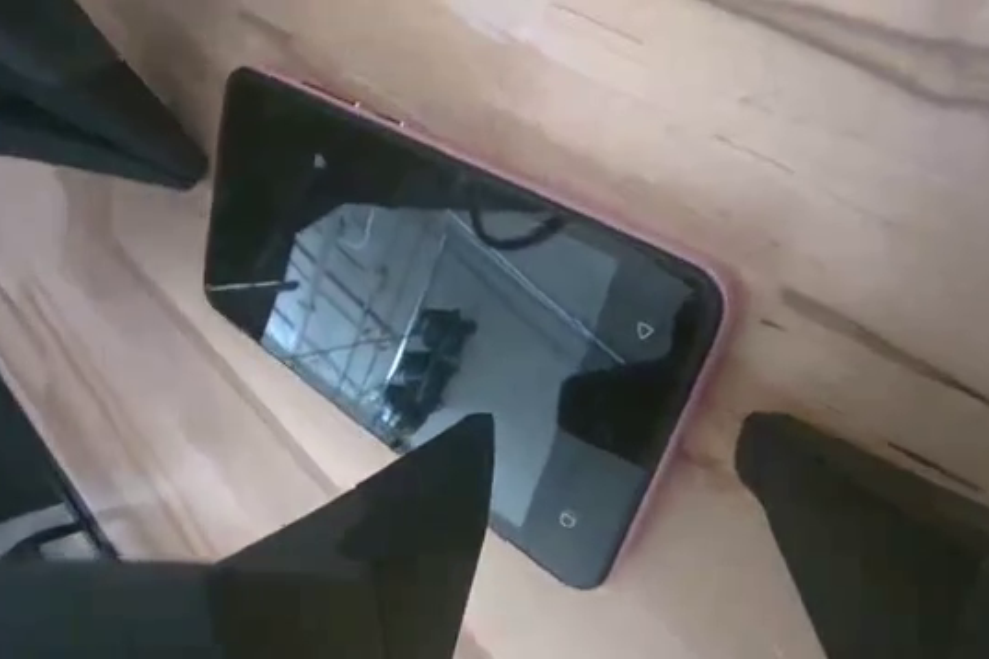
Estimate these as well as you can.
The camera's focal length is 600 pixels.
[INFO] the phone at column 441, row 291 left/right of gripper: Left.
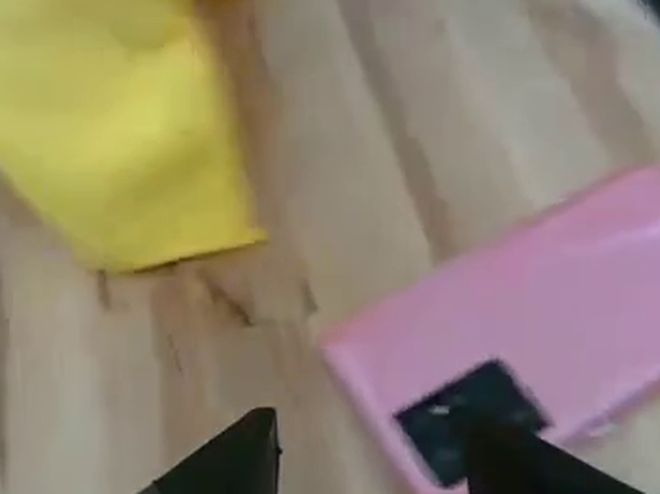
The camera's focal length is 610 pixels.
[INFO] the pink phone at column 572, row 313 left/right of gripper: Right.
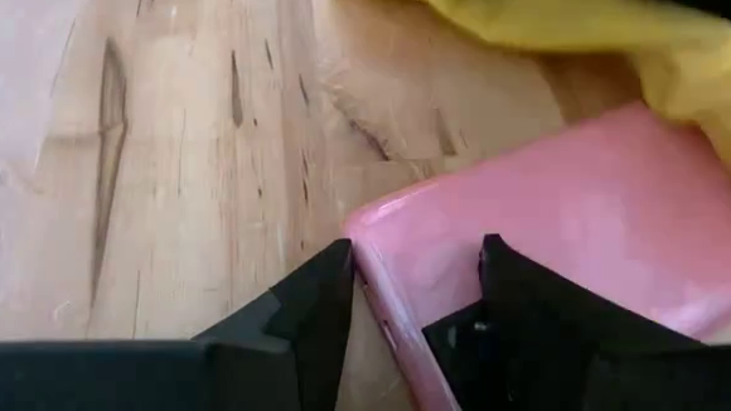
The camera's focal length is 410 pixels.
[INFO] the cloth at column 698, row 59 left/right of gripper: Right.
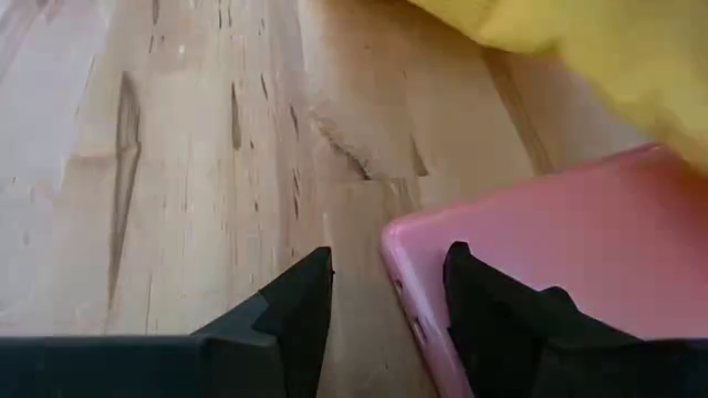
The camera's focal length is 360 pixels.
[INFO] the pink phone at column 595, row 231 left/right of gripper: Right.
